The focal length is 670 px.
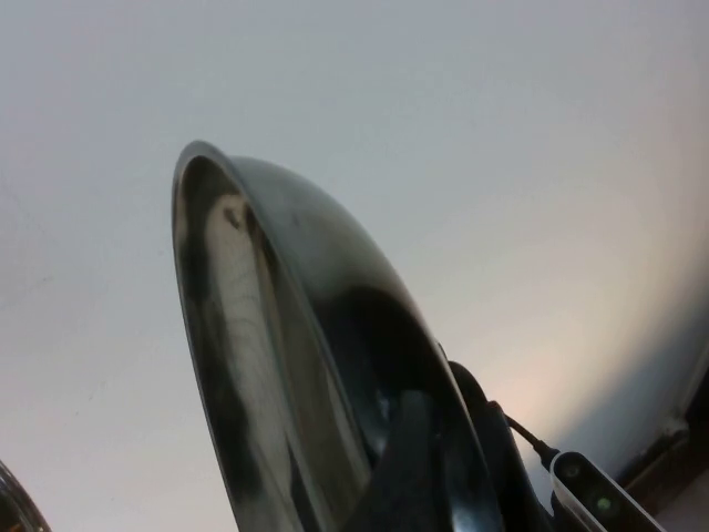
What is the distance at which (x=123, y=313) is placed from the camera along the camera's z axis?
2.125ft

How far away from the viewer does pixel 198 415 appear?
791 millimetres

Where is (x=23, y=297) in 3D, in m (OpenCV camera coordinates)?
(-0.282, 0.019, 0.583)

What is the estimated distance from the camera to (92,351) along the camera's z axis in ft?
2.165

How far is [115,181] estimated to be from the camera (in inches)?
21.81

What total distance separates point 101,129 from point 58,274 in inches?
5.61

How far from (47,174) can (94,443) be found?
341 millimetres

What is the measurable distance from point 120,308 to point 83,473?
232 millimetres

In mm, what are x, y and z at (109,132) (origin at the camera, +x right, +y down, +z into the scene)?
(-188, -112, 527)

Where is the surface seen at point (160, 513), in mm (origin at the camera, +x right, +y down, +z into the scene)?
(-244, 306, 865)

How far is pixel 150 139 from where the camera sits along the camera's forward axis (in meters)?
0.547

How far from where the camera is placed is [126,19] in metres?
0.491

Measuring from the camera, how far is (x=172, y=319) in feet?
2.244

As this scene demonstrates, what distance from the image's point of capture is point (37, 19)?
462 mm

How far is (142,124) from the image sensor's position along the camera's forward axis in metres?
0.535

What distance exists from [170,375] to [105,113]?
1.038 feet

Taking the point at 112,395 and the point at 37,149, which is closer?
the point at 37,149

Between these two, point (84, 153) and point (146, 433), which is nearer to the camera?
point (84, 153)

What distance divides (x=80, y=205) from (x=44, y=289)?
0.091m

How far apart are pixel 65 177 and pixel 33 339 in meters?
0.174

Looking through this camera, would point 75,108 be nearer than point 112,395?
Yes
